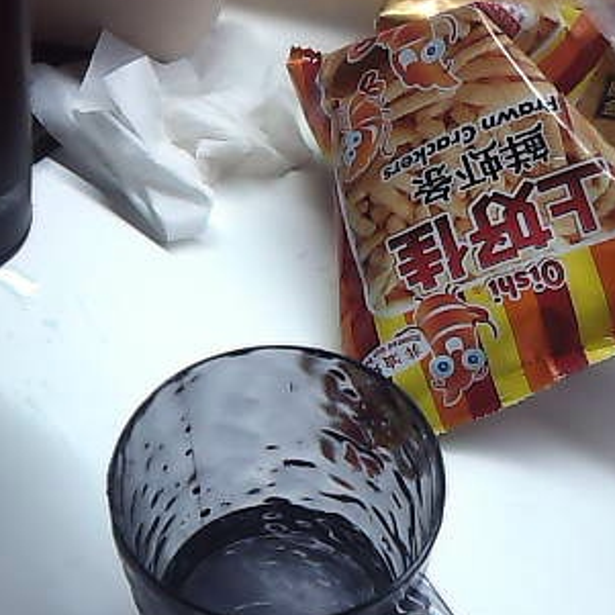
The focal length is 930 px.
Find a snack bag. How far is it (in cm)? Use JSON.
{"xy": [509, 256], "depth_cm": 32.2}
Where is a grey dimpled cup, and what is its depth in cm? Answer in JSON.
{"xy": [278, 475], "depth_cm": 27.4}
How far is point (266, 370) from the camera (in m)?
0.236
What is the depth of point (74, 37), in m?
0.443
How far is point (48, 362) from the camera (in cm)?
35.2
